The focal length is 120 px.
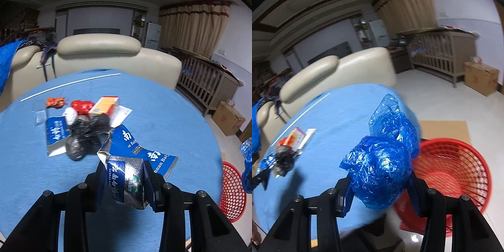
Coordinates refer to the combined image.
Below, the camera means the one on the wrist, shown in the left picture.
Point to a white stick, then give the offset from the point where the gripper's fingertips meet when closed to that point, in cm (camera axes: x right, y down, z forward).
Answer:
[69, 83], offset (-26.9, -25.1, 38.0)

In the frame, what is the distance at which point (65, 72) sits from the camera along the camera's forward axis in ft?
2.107

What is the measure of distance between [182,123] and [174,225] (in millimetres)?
378

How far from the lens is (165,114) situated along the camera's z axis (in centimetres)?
40.0

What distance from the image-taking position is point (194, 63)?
1.691 m

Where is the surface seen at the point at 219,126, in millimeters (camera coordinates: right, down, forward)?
(1588, -23, 1547)

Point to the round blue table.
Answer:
(17,165)

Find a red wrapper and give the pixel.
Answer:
(82, 105)

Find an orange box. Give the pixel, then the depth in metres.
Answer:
(104,106), 0.271 metres

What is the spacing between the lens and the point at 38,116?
31.5 centimetres

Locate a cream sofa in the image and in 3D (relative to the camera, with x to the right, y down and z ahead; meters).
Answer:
[104, 56], at (-0.130, -0.432, 0.639)

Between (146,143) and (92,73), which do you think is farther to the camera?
(92,73)

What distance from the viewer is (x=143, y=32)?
3521mm

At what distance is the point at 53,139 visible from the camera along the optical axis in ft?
0.687

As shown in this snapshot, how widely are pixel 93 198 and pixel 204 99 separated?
6.981 feet

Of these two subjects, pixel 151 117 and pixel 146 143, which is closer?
pixel 146 143

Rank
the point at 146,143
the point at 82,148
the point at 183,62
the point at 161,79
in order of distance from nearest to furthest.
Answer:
the point at 82,148, the point at 146,143, the point at 161,79, the point at 183,62

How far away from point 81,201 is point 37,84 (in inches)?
34.82

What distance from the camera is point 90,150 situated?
0.221 m

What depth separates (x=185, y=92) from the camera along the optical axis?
227.9 centimetres

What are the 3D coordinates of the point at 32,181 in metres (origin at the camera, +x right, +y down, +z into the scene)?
(-0.192, 0.110, 0.167)

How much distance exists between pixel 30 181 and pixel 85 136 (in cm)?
15.9
